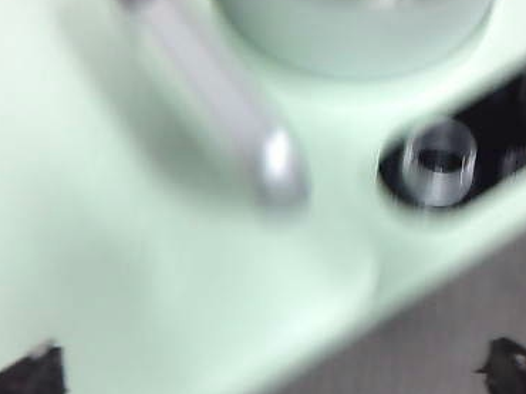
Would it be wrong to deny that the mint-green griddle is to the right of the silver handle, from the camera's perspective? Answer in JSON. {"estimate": "no"}
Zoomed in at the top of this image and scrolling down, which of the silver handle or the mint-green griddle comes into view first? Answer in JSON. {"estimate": "the silver handle"}
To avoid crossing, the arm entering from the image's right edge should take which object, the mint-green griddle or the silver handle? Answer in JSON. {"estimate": "the silver handle"}
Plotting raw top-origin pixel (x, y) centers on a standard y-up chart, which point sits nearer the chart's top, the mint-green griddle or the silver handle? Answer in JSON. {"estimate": "the mint-green griddle"}
